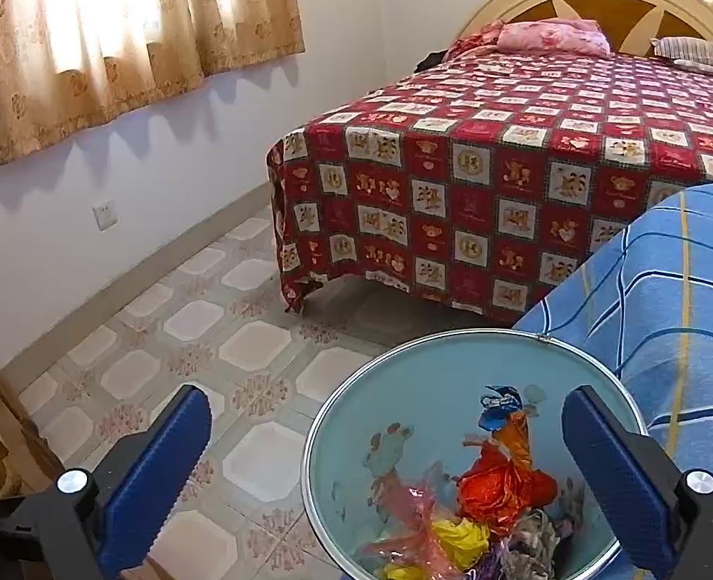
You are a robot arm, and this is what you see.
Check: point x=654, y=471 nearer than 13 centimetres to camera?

Yes.

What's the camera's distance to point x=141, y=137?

145.4 centimetres.

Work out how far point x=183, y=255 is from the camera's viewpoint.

175.9 centimetres.

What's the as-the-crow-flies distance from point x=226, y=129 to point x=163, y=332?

94.9 centimetres.

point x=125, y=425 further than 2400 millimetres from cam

No.

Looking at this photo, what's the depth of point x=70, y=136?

119.7 centimetres.

